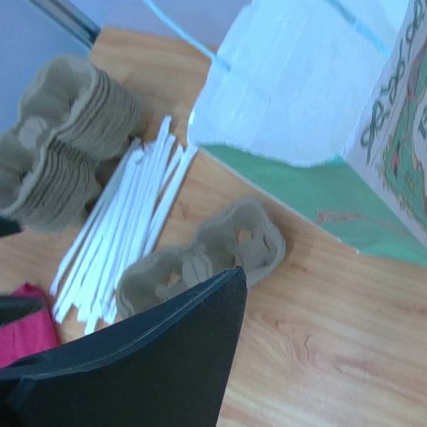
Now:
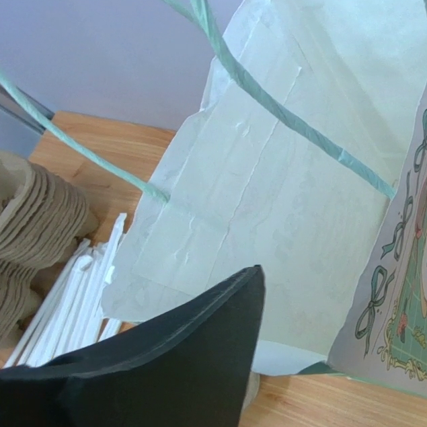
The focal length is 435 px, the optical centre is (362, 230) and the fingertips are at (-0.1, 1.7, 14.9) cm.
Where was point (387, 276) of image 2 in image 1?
[383, 111]
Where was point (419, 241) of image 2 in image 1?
[411, 104]
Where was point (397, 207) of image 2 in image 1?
[392, 63]
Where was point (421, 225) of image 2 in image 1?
[413, 91]
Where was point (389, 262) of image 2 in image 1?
[385, 102]
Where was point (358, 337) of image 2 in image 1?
[362, 146]
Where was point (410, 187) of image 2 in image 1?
[402, 53]
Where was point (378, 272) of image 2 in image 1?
[377, 105]
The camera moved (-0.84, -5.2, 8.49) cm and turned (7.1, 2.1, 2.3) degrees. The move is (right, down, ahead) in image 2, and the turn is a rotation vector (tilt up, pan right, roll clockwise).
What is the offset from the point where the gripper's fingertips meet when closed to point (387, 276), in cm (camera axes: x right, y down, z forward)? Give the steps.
Match in image 1: (383, 111)
Lens distortion: small
Without the rotation = (383, 111) rotated by (-7.1, -2.1, -2.3) degrees = (363, 167)
Parallax in y = 167 - 276 = -109 px
Pixels from centre = 167 - 230 = -63 px
Depth = (focal length * move down - pixels from centre * move ahead) / parallax = (435 * (-5.2) - (-63) * 8.49) / (-109) = (-2262 - (-534.87)) / (-109) = -1727.13 / (-109) = 15.8 cm
Right of the camera = (x - centre x) * depth / focal length = (387 - 362) * 15.8 / 435 = 0.9 cm
Down from the camera = (y - centre y) * depth / focal length = (276 - 230) * 15.8 / 435 = 1.7 cm
Offset = (right, down, depth) - fingertips = (0.9, 1.7, 15.8) - (-0.1, 1.7, 14.9) = (1.0, 0.0, 0.9) cm
Between the fingers? maybe
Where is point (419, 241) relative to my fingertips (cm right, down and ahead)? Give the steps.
Match in image 1: (411, 104)
Lens distortion: small
Without the rotation = (411, 104) rotated by (-7.1, -2.1, -2.3) degrees = (390, 160)
Parallax in y = 160 - 241 = -81 px
Pixels from centre = 160 - 230 = -70 px
Depth = (focal length * move down - pixels from centre * move ahead) / parallax = (435 * (-5.2) - (-70) * 8.49) / (-81) = (-2262 - (-594.3)) / (-81) = -1667.7 / (-81) = 20.6 cm
Right of the camera = (x - centre x) * depth / focal length = (419 - 362) * 20.6 / 435 = 2.7 cm
Down from the camera = (y - centre y) * depth / focal length = (241 - 230) * 20.6 / 435 = 0.5 cm
Offset = (right, down, depth) - fingertips = (2.7, 0.5, 20.6) - (-0.1, 1.7, 14.9) = (2.8, -1.2, 5.7) cm
Between the fingers? no
